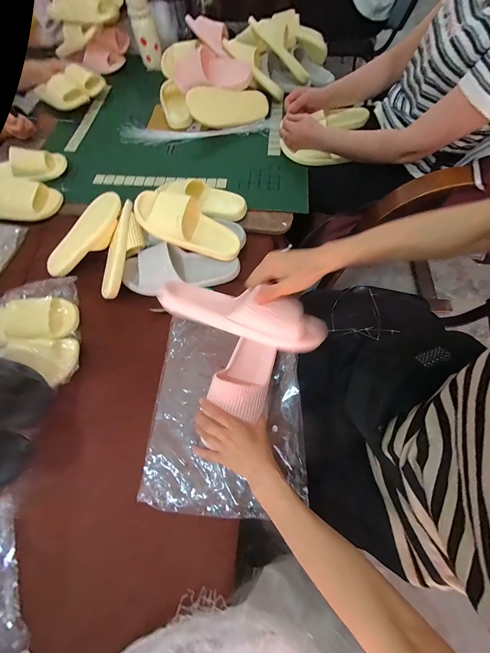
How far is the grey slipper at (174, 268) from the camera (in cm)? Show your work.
Edge pixels: (122, 278), (238, 259)
True span across the view ≈ 27.7 cm
Span in pixels = sqrt((238 - 122)^2 + (278 - 259)^2) = 118 px
Focal length ≈ 250 px
Distance = focal length * true span / span in pixels = 250 * 27.7 / 118 = 58.7 cm
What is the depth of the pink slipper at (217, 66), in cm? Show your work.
Edge pixels: (174, 74), (251, 70)
True span across the view ≈ 25.2 cm
Span in pixels = sqrt((251 - 174)^2 + (74 - 70)^2) = 77 px
Distance = focal length * true span / span in pixels = 250 * 25.2 / 77 = 81.8 cm
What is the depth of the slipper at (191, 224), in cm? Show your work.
Edge pixels: (134, 202), (240, 243)
True span across the view ≈ 26.3 cm
Span in pixels = sqrt((240 - 134)^2 + (243 - 202)^2) = 114 px
Distance = focal length * true span / span in pixels = 250 * 26.3 / 114 = 57.7 cm
